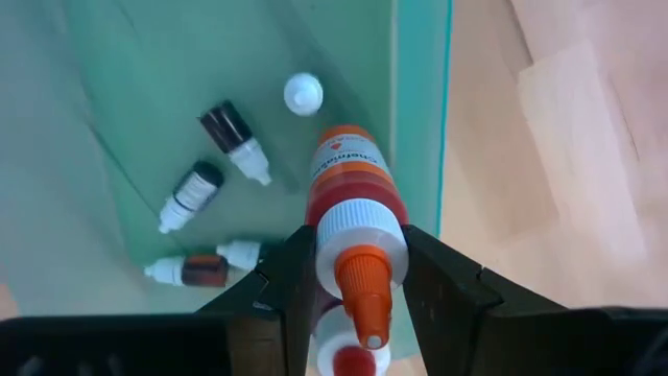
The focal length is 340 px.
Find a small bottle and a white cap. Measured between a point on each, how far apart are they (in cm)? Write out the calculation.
Small bottle: pixel (200, 183), depth ≈ 18.3 cm
White cap: pixel (303, 93), depth ≈ 15.4 cm
Difference across the image ≈ 7.0 cm
Depth difference = 18.3 − 15.4 = 2.9 cm
Distance = √(difference across the image² + depth difference²) = √(7.0² + 2.9²) = 7.6 cm
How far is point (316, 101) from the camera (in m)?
0.158
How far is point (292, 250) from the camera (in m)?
0.088
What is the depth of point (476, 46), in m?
0.180
